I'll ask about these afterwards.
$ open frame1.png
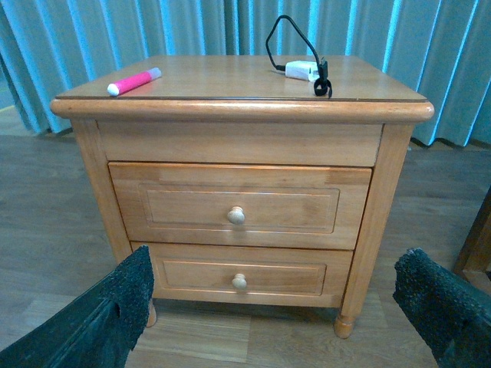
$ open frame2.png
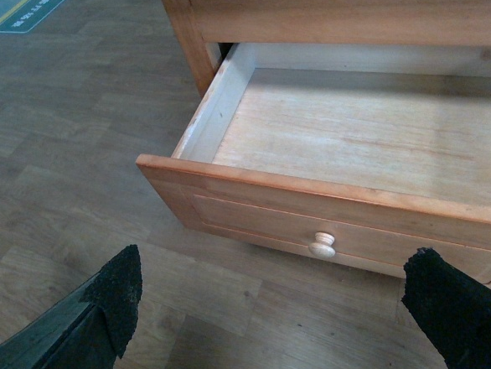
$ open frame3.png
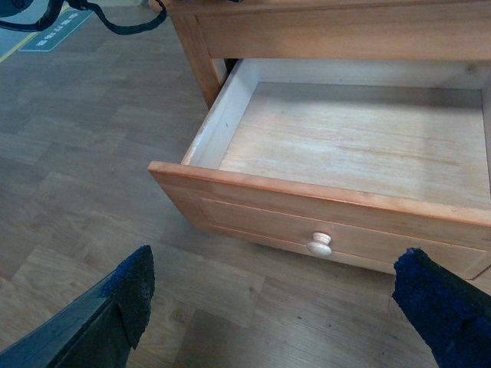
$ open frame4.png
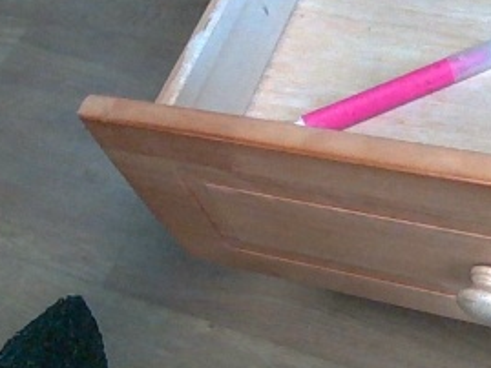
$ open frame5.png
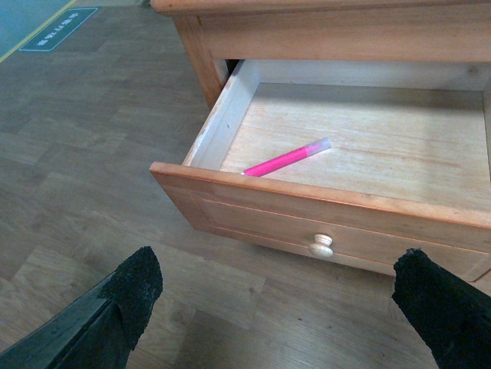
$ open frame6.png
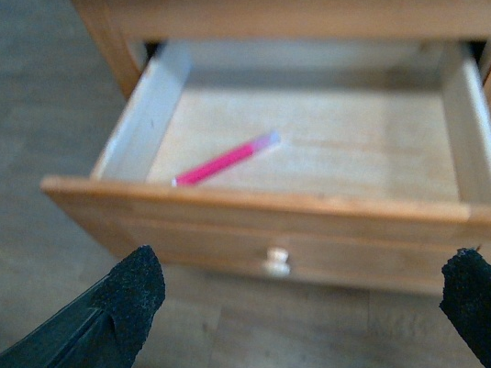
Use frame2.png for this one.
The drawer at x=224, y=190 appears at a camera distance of 31.4 cm.
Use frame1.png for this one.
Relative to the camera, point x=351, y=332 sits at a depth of 64.8 cm.
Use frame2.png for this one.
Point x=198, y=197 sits 34.7 cm from the camera.
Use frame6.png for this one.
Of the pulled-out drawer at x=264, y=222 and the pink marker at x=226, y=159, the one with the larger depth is the pink marker.
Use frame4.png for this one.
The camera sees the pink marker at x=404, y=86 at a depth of 41.6 cm.
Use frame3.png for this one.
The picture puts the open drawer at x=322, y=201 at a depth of 26.5 cm.
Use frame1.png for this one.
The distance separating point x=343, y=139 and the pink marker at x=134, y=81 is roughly 29.5 cm.
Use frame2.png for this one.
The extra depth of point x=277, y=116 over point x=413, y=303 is 37.0 cm.
